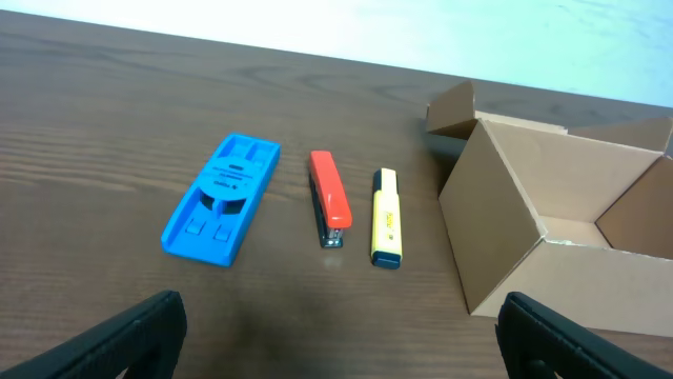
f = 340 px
Operator: As a diptych made by cutting this image in two, which panel shows the part of the box at column 557, row 195, right or left?
Robot: right
Operator: Suppose someone nudged the blue magnetic whiteboard duster farther from the gripper. In the camera's view, would it shift right or left?
Robot: left
Operator: Does the blue magnetic whiteboard duster lie within pixel columns width / 2 to width?
Robot: no
